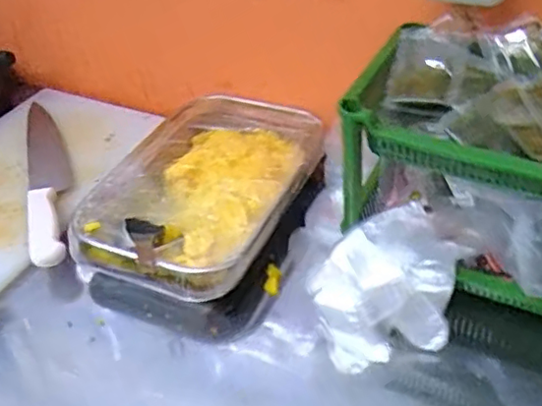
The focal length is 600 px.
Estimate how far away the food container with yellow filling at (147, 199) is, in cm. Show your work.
Endpoints: (243, 98), (147, 321)
Real span ~ 29.2 cm
Span in pixels = sqrt((243 - 147)**2 + (321 - 98)**2) = 243 px
Distance = focal length * real span / span in pixels = 600 * 29.2 / 243 = 72.1 cm
